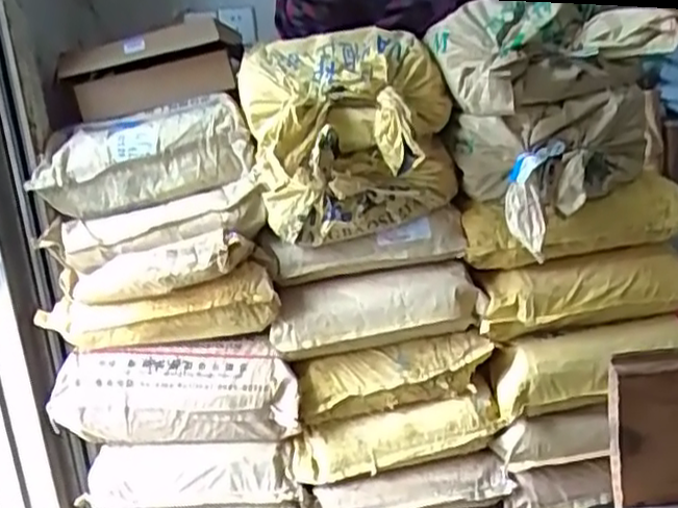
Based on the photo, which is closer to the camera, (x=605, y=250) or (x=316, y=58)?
(x=316, y=58)

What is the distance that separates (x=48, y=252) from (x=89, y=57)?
37.5 centimetres

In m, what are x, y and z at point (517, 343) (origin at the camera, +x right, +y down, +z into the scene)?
(0.350, 0.175, 1.429)

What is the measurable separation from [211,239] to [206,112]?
0.23 meters

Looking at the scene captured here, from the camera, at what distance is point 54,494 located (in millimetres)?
1434

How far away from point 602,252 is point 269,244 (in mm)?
635

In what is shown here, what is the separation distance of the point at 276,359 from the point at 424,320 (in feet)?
0.95

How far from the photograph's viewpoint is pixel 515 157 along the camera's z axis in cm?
130.3

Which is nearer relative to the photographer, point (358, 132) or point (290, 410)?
point (358, 132)

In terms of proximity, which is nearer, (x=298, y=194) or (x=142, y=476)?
(x=298, y=194)

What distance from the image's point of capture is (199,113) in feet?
4.29

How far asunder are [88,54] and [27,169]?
0.25 m

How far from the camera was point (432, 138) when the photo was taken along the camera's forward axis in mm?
1353

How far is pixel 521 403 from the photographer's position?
1.39 metres

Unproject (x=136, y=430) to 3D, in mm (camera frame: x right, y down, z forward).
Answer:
(-386, 338, 1400)

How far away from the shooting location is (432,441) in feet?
4.66

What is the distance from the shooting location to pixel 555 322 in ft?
4.56

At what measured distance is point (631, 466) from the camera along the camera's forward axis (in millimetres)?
447

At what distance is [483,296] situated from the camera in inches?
54.17

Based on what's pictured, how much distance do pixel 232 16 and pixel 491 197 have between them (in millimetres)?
717

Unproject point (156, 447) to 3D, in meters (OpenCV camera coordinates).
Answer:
(-0.353, 0.374, 1.416)
